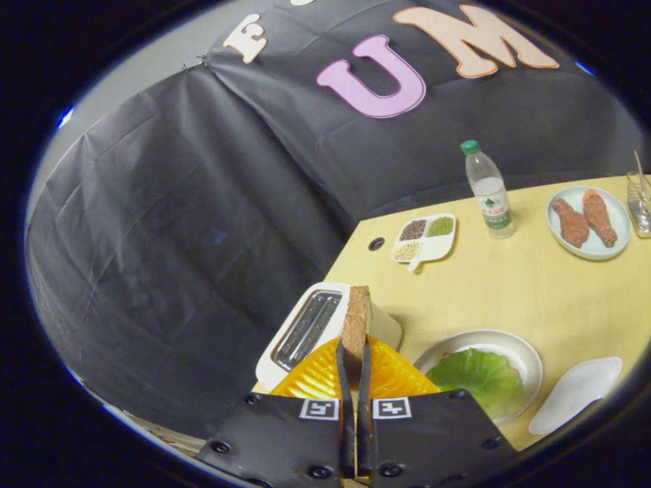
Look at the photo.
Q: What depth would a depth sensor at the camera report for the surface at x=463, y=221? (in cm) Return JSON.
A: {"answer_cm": 44.9}
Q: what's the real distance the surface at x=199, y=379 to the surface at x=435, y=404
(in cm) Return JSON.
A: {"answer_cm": 97.4}
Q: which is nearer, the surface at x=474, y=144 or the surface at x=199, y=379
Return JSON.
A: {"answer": "surface at x=474, y=144"}
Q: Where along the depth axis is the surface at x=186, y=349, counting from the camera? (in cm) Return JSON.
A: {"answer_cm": 62.2}
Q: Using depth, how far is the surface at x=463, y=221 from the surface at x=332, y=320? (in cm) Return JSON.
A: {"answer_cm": 40.6}
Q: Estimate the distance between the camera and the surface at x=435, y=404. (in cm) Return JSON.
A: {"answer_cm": 5.1}
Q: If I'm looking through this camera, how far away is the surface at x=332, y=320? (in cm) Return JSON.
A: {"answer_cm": 25.9}
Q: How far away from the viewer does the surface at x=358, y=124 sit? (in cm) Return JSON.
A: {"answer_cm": 56.1}
